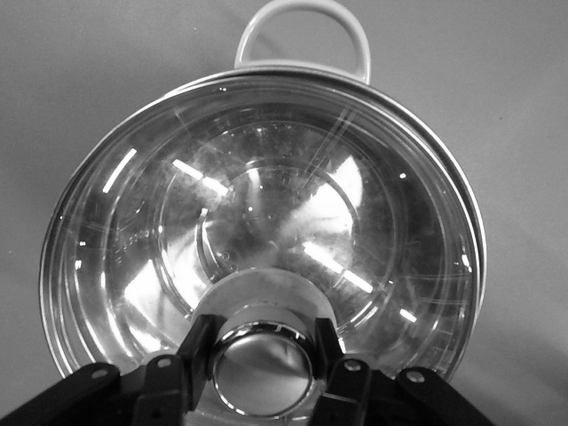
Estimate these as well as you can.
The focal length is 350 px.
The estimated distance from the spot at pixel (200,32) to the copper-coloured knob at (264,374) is 26.6 centimeters.
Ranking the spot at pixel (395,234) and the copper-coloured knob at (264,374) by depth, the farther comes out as the spot at pixel (395,234).
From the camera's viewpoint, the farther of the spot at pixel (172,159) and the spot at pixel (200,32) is the spot at pixel (200,32).
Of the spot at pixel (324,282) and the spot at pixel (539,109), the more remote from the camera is the spot at pixel (539,109).
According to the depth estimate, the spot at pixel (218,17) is 27.8 centimeters from the camera.
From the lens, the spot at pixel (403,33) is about 28.4 centimeters away.
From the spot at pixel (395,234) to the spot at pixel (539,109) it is 21.3 centimeters.
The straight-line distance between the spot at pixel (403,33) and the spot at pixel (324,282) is 21.8 centimeters.
